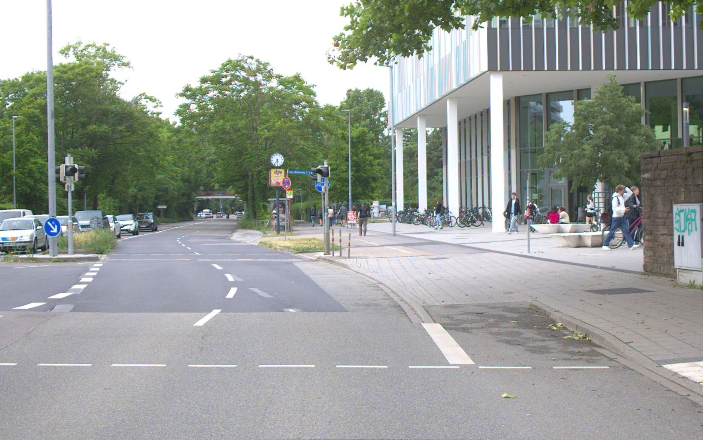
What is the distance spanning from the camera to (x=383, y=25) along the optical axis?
19.0 meters

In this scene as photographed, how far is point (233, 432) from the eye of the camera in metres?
8.48

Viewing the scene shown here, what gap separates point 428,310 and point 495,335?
11.5 ft

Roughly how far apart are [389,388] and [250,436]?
2738mm

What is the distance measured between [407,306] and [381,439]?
11.9 m

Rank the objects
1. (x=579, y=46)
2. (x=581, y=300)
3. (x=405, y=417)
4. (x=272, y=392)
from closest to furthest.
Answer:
(x=405, y=417), (x=272, y=392), (x=581, y=300), (x=579, y=46)

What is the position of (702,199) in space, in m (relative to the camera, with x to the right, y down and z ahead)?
(6.08, -0.27, 21.64)

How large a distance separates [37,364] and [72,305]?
25.7ft

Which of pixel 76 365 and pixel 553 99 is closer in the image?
pixel 76 365

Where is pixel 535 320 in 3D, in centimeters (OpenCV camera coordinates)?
(258, 144, 1737)

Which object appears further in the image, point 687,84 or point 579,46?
point 687,84

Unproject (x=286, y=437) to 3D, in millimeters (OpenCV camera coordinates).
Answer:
(-413, 1446, 8247)

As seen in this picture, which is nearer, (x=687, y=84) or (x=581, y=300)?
(x=581, y=300)

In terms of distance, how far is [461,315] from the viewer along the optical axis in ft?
59.2

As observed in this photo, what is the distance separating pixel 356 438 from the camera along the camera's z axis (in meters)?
8.32

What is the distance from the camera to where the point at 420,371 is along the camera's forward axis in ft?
39.3

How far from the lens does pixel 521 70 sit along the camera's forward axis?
6392 centimetres

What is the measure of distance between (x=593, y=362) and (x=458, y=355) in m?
1.43

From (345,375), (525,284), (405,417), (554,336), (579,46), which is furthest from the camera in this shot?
(579,46)

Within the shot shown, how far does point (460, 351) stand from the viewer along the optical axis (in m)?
13.6

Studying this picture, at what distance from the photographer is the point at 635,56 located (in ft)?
209

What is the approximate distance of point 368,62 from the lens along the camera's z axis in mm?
19587

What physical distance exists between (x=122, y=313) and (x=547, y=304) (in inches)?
252
